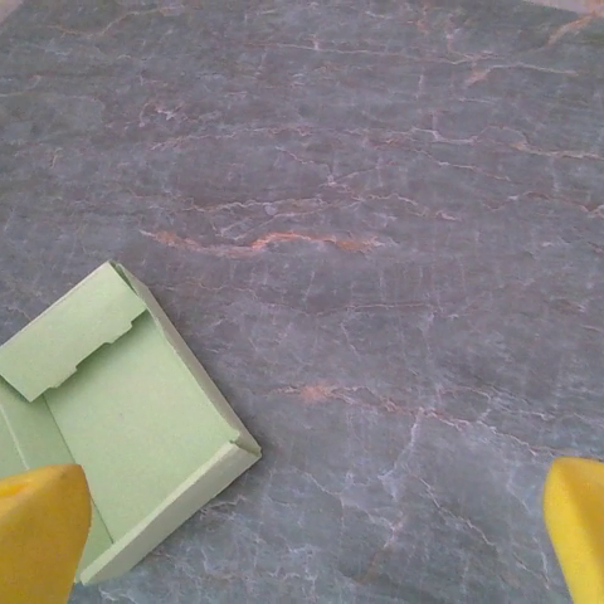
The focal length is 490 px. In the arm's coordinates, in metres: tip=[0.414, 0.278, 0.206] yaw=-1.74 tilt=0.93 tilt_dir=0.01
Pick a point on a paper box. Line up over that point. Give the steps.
Paper box: pixel (98, 386)
Going straight down, the gripper lands at: (393, 519)
Error right in the picture ≈ -0.188 m
Error up in the picture ≈ 0.080 m
Picture right, in the arm's axes = (cos(yaw), sin(yaw)) = (cos(-1.74), sin(-1.74)) = (-0.168, -0.986)
Picture up, in the arm's axes = (-sin(yaw), cos(yaw)) = (0.986, -0.168)
Move = error right × picture right + error up × picture up = -0.188 × (-0.168, -0.986) + 0.080 × (0.986, -0.168) = (0.110, 0.172) m
Goal = tip + move = (0.414, 0.278) + (0.110, 0.172) = (0.524, 0.450) m
Distance to move = √(0.110² + 0.172²) = 0.204 m
Lined up already (within 0.02 m)? 0.204 ≥ 0.02, so no
